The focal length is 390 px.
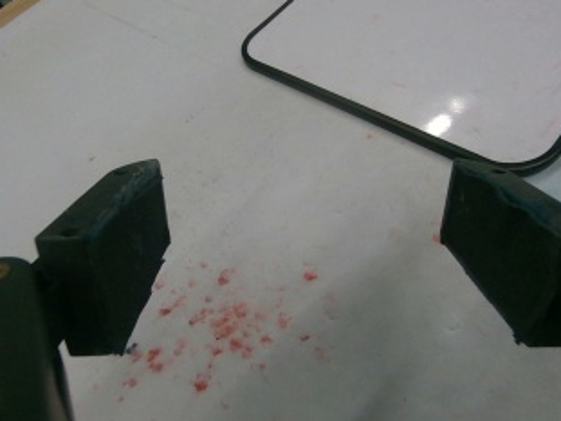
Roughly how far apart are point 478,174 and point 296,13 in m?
0.163

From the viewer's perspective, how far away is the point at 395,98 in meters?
0.164

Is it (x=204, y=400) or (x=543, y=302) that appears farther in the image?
(x=204, y=400)

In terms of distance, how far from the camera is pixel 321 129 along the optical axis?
0.557 ft

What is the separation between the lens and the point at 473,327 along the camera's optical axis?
115 mm

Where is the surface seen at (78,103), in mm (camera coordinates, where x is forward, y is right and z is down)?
(227, -118, -62)

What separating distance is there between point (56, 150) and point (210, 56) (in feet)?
0.320

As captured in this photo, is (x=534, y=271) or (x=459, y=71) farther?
(x=459, y=71)

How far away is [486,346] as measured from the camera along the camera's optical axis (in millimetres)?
112

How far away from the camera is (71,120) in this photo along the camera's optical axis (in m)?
0.220

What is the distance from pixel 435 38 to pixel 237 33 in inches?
4.30

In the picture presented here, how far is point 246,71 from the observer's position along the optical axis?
0.203m

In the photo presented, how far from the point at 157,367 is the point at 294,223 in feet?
0.229

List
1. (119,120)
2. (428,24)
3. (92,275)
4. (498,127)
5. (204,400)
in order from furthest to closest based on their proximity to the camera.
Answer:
(119,120) > (428,24) > (498,127) > (204,400) > (92,275)

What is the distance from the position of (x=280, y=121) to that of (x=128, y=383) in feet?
0.396

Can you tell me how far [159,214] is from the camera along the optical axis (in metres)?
0.103

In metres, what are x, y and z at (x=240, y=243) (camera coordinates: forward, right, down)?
(0.151, -0.015, 0.012)

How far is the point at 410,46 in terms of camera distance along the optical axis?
0.178 m

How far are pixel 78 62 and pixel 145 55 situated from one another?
5.1cm

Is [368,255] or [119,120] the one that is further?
[119,120]

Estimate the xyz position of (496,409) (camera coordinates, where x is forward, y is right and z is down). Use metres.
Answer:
(0.104, 0.058, 0.053)

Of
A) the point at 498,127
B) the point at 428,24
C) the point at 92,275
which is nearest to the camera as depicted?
the point at 92,275

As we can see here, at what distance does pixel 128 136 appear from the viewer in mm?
200
